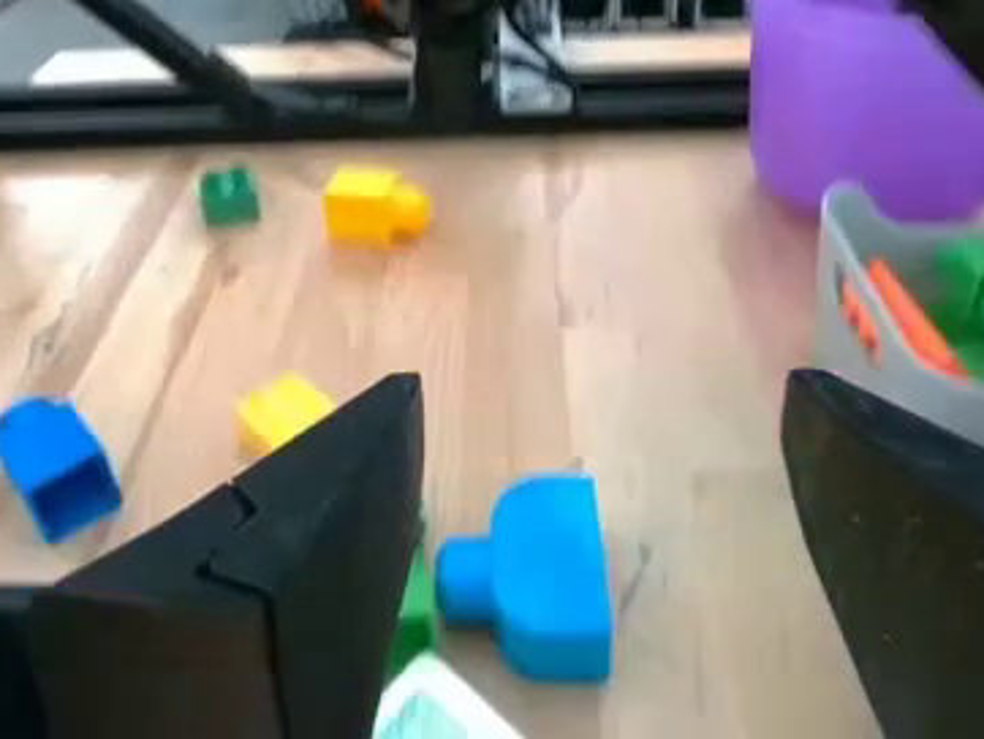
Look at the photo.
Query: If the small green brick at (229, 186) stays put, does the blue toy at (525, 571) need a nudge closer to the camera or farther from the camera to meet it?
Result: farther
Query: Is the 4.1 inches finger gap too small to fit the blue toy at (525, 571)? Answer yes or no.
Result: No
Query: Is the blue toy at (525, 571) on the right-hand or left-hand side of the yellow brick at (289, 403) in this picture?
Result: right
Query: To reach the blue toy at (525, 571), which way would the small green brick at (229, 186) need to slide across the image, right or left?
Result: right
Query: Which direction in the image, down or up, should the yellow brick at (289, 403) be moved toward the blue toy at (525, 571)?
Result: down
Query: Compared to the yellow brick at (289, 403), is the small green brick at (229, 186) down or up on screen?
Result: up
